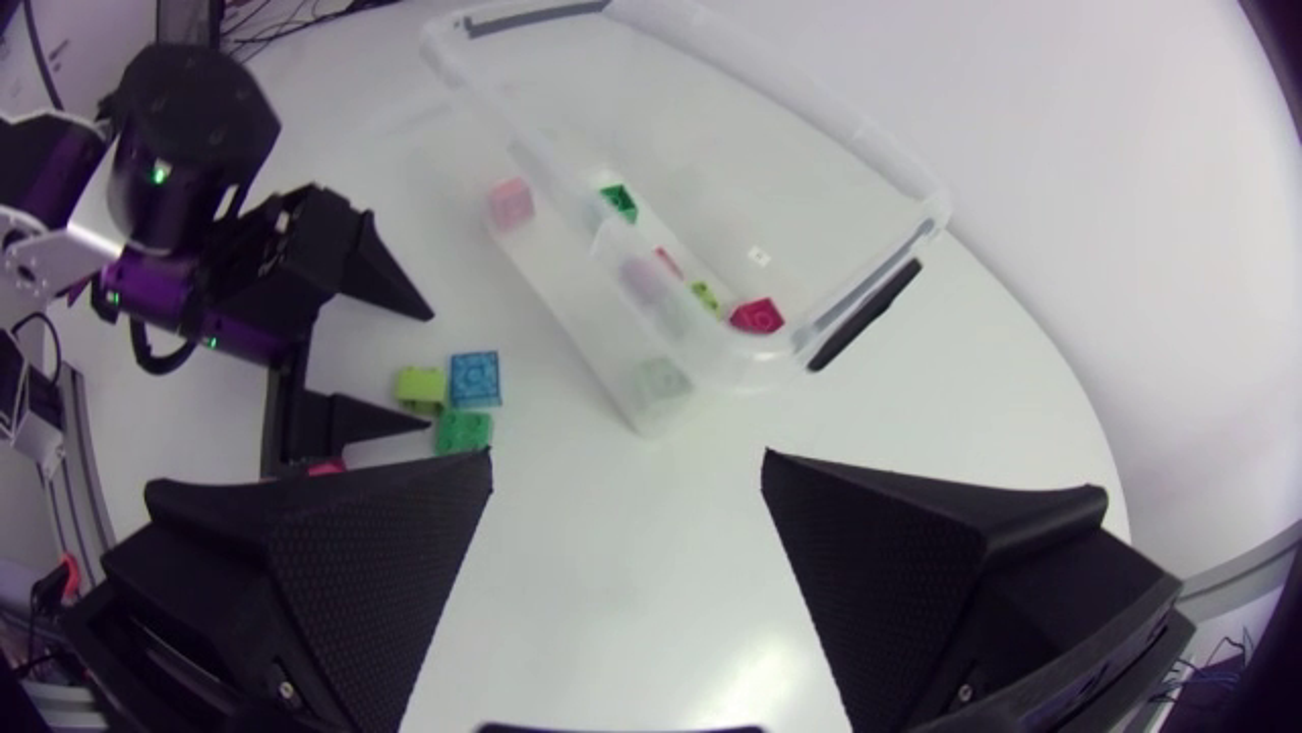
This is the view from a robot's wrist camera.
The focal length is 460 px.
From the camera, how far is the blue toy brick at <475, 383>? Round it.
approximately 28 cm
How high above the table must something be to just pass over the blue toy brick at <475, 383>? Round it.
approximately 2 cm
